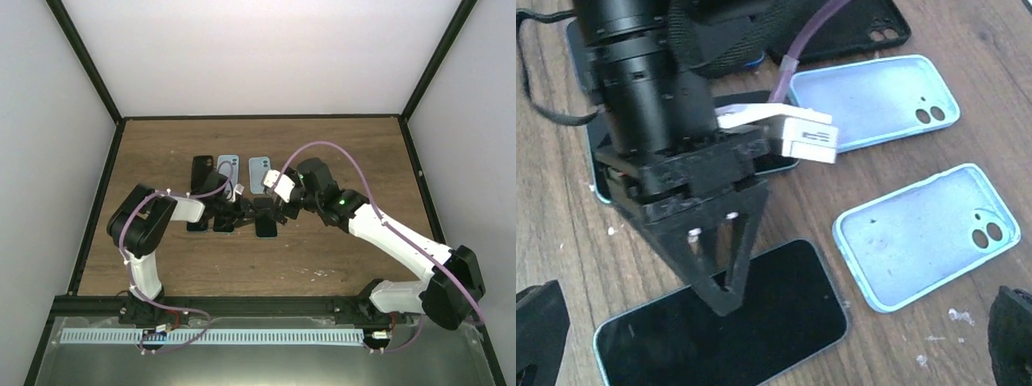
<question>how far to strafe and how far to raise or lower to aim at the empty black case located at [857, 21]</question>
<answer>right 2.9 in, up 0.4 in</answer>
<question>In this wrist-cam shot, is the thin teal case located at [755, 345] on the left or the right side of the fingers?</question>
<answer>left</answer>
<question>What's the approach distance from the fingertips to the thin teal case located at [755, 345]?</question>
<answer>5.0 in</answer>
